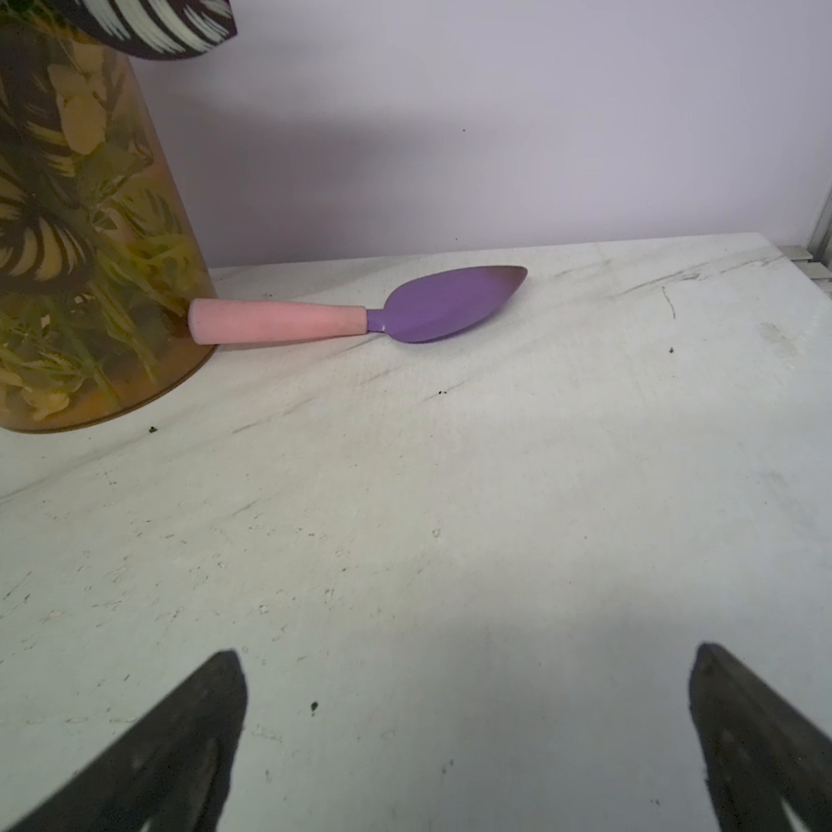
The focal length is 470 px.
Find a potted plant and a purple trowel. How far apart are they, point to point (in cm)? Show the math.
Potted plant: at (5, 252), depth ≈ 20.6 cm
Purple trowel: at (439, 306), depth ≈ 31.3 cm
Difference across the image ≈ 18.7 cm
Depth difference = 31.3 - 20.6 = 10.7 cm
Straight-line distance = sqrt(difference across the image^2 + depth difference^2) = sqrt(18.7^2 + 10.7^2) = 21.5 cm
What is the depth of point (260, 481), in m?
0.23
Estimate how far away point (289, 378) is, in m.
0.29
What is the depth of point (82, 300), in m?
0.23
